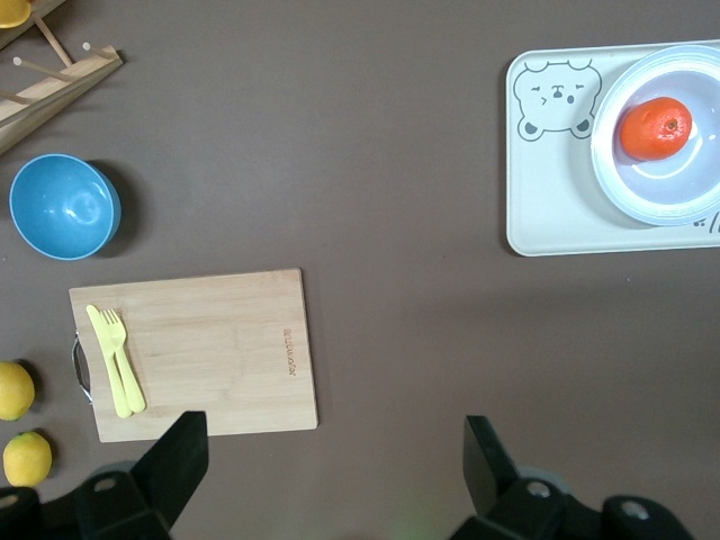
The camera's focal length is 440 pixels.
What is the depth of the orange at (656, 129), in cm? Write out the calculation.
Actual span ≈ 7.2 cm
Opposite edges: (643, 104), (669, 155)
Span in pixels = √((669 - 643)² + (155 - 104)²) = 57 px
Distance from the camera = focal length · actual span / span in pixels = 440 · 7.2 / 57 = 55.6 cm
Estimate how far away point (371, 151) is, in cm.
58.8
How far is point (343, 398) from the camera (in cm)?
64.5
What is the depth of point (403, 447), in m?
0.657
